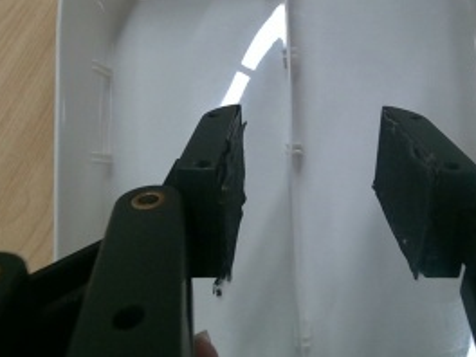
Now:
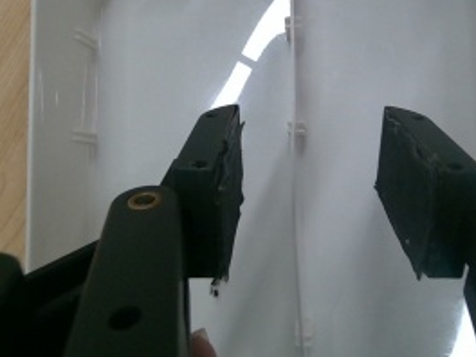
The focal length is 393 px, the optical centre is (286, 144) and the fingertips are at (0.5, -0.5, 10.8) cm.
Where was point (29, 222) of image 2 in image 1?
[56, 238]
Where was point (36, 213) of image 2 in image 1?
[60, 228]
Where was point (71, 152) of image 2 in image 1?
[89, 172]
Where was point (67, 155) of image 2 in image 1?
[86, 175]
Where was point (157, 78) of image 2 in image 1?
[166, 100]
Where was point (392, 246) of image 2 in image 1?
[390, 246]
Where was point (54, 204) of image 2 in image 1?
[76, 220]
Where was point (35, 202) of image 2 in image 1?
[58, 219]
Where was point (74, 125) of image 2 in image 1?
[92, 147]
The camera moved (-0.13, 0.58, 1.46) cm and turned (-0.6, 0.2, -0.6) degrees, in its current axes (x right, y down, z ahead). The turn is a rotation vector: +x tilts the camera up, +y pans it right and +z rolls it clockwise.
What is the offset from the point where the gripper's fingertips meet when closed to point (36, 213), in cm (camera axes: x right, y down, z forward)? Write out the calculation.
In image 1: (60, 228)
Lens distortion: small
With the camera's turn undone = (60, 228) rotated by (0.6, -0.2, 0.6) degrees = (58, 221)
Disparity in x = 58 - 36 = 22 px
Pixels from centre = 58 - 286 = -228 px
Depth = (focal length * move right - pixels from centre * move ahead) / disparity = (393 * (-0.13) - (-228) * 1.46) / 22 = (-51.09 - (-332.88)) / 22 = 281.79 / 22 = 12.8 cm
Right of the camera = (x - centre x) * depth / focal length = (36 - 286) * 12.8 / 393 = -8.1 cm
Down from the camera = (y - centre y) * depth / focal length = (213 - 144) * 12.8 / 393 = 2.2 cm
Offset = (right, down, depth) - fingertips = (-8.1, 2.2, 12.8) - (0.5, -0.5, 10.8) = (-8.6, 2.7, 2.0) cm
If I closed now, would that point be between the fingertips? no
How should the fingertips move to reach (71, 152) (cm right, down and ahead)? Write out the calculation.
In image 1: (89, 172)
Lens distortion: small
With the camera's turn undone = (89, 172) rotated by (0.6, -0.2, 0.6) degrees = (87, 166)
Disparity in x = 87 - 71 = 16 px
Pixels from centre = 87 - 286 = -199 px
Depth = (focal length * move right - pixels from centre * move ahead) / disparity = (393 * (-0.13) - (-199) * 1.46) / 16 = (-51.09 - (-290.54)) / 16 = 239.45 / 16 = 15.0 cm
Right of the camera = (x - centre x) * depth / focal length = (71 - 286) * 15.0 / 393 = -8.2 cm
Down from the camera = (y - centre y) * depth / focal length = (152 - 144) * 15.0 / 393 = 0.3 cm
Offset = (right, down, depth) - fingertips = (-8.2, 0.3, 15.0) - (0.5, -0.5, 10.8) = (-8.7, 0.8, 4.2) cm
If I closed now, would that point be between the fingertips? no
